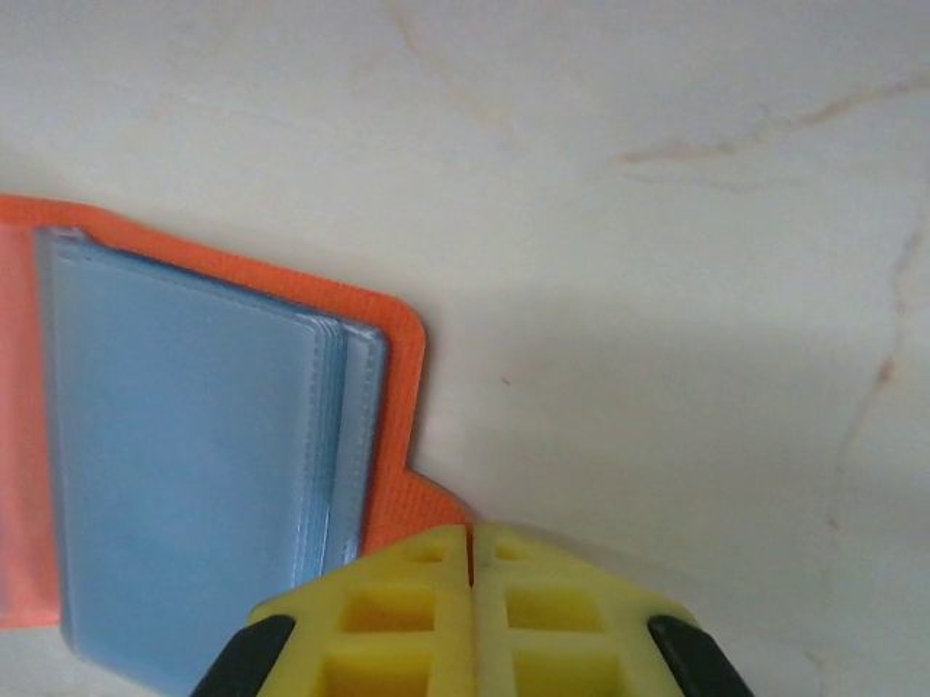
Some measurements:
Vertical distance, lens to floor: 3 inches.
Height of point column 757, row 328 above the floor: 0 inches.
